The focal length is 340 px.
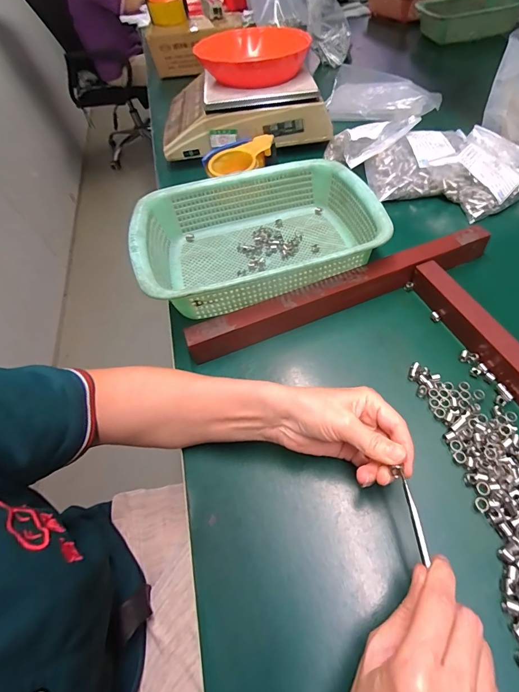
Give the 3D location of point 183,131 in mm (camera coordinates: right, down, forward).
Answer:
(-134, -395, 612)

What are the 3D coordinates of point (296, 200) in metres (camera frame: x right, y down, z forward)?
(0.061, -0.234, 0.515)

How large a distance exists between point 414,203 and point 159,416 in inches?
19.57

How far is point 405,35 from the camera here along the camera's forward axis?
1.051 meters

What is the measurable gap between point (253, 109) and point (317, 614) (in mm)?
705

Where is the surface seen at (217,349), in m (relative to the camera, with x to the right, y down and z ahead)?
(-0.043, 0.000, 0.396)

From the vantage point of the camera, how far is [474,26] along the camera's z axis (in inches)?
32.01

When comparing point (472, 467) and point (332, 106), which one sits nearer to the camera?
point (472, 467)

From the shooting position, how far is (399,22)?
1.067 metres

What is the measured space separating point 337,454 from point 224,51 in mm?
803

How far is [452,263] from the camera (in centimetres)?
41.4

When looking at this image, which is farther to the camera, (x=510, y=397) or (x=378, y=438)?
(x=510, y=397)

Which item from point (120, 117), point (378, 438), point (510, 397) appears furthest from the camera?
point (120, 117)

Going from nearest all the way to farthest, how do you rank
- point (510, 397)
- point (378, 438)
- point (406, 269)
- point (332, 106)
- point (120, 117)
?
point (378, 438), point (510, 397), point (406, 269), point (332, 106), point (120, 117)

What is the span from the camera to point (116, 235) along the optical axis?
261.0cm

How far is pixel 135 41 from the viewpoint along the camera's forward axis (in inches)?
68.47

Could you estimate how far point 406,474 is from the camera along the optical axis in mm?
242

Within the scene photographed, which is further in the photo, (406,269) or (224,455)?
(406,269)

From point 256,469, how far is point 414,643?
0.174m

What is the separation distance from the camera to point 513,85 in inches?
16.11

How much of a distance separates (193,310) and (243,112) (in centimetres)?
43.0

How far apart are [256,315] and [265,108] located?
446 mm

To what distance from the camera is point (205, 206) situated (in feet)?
1.630
